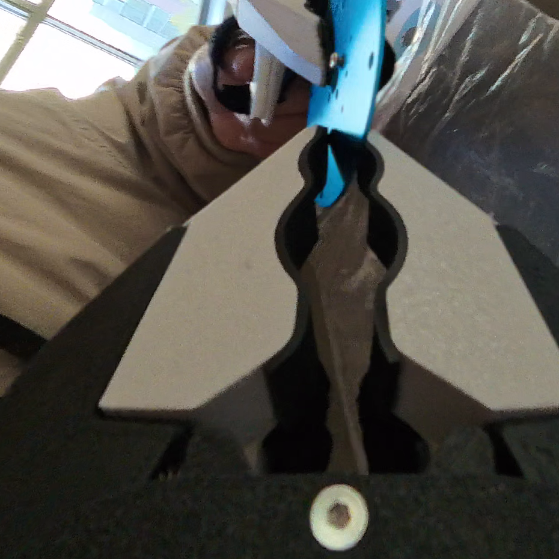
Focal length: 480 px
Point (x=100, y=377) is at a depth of 7.6 cm.
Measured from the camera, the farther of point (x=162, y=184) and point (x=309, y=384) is point (x=162, y=184).
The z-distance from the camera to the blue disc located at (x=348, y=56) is 12.9 cm.
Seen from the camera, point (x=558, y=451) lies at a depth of 6.0 cm.
